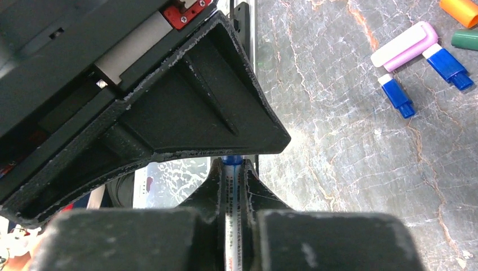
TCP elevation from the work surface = 15 cm
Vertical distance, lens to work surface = 24 cm
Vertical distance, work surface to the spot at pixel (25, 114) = 24 cm
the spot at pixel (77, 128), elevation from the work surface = 23 cm
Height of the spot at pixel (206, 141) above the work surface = 18 cm
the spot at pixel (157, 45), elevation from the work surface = 21 cm
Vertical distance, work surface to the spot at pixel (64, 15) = 24 cm
